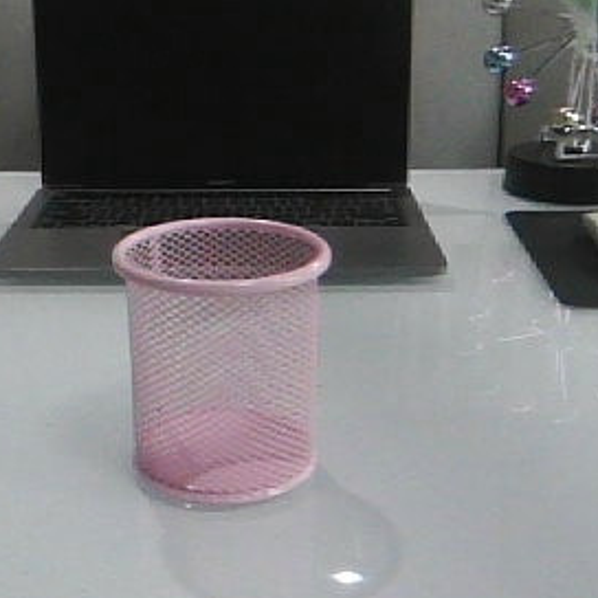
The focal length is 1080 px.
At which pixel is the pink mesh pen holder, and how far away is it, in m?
(225, 306), 0.415 m
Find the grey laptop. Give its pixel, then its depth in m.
(236, 67), 0.865 m
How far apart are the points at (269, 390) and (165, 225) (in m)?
0.10
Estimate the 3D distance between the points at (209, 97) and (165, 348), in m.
0.49
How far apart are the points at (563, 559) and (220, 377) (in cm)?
14.9
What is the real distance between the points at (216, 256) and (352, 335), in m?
0.15
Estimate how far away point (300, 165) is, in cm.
88.1
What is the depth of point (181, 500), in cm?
44.9
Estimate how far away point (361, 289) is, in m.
0.69
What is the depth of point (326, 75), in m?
0.87
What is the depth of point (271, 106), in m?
0.87
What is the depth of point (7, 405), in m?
0.54
